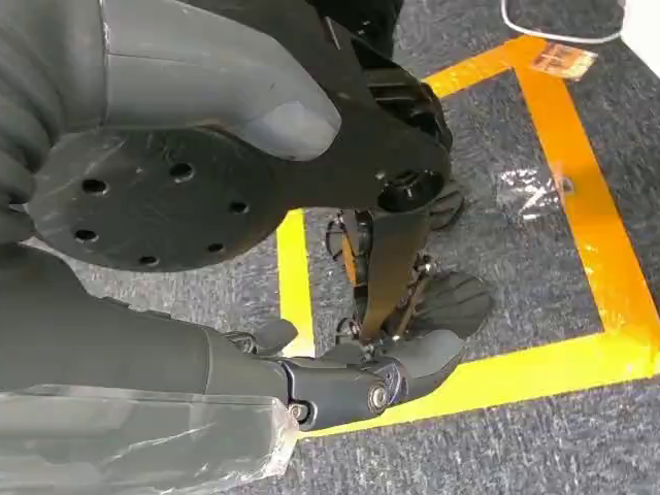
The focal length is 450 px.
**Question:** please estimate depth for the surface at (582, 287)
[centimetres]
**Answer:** 52.2 cm

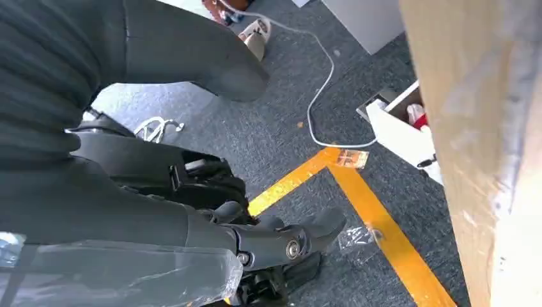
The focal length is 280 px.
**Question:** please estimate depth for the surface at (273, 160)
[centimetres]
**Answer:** 85.2 cm

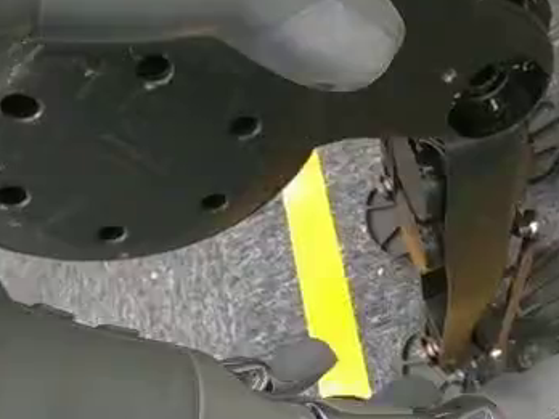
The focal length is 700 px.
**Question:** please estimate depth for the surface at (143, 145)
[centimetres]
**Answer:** 19.5 cm

